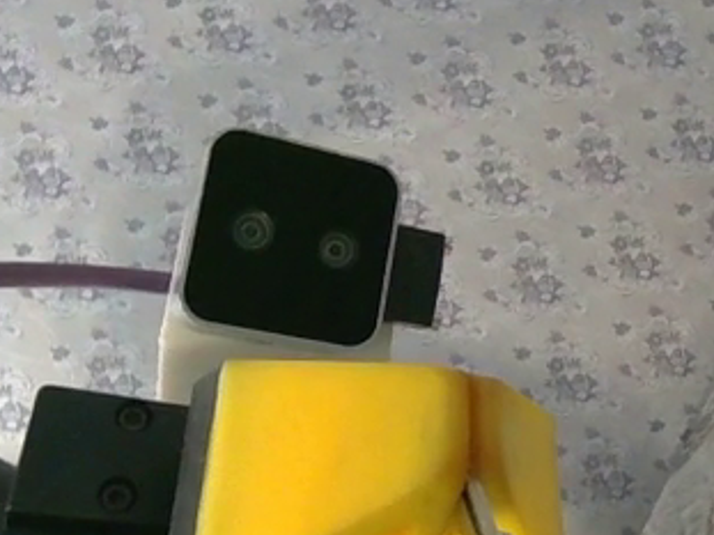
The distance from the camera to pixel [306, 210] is 0.195 metres.
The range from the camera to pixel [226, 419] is 0.118 metres.
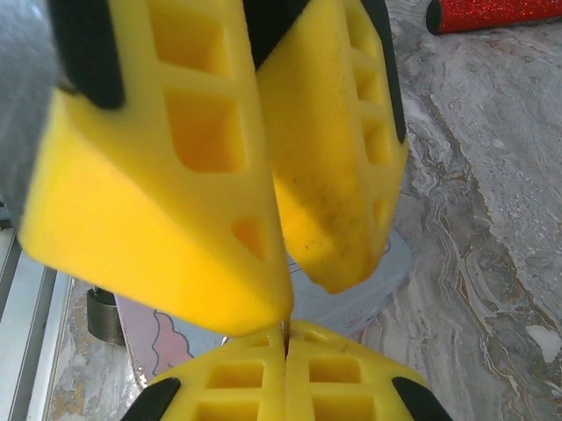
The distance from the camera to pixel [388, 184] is 0.075 metres.
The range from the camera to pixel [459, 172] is 0.291 metres.
